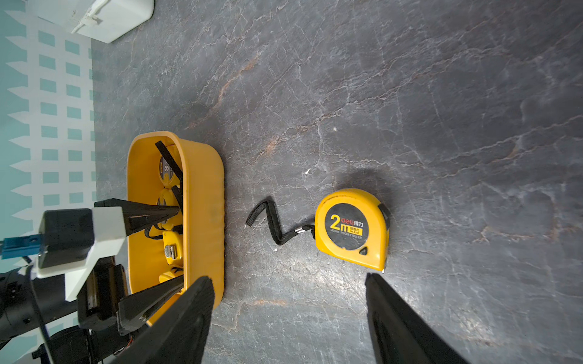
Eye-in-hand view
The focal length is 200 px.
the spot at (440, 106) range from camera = 15.0 cm
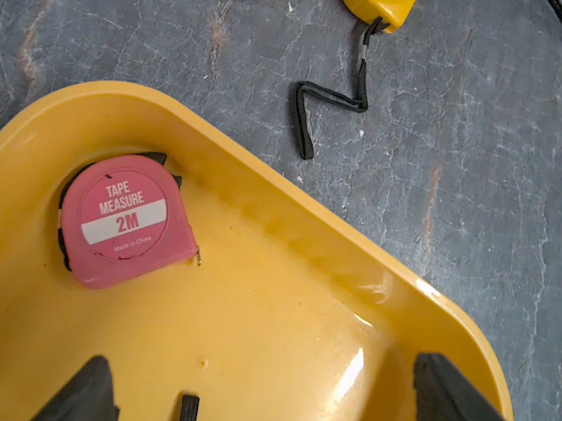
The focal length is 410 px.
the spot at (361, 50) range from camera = 26.2 cm
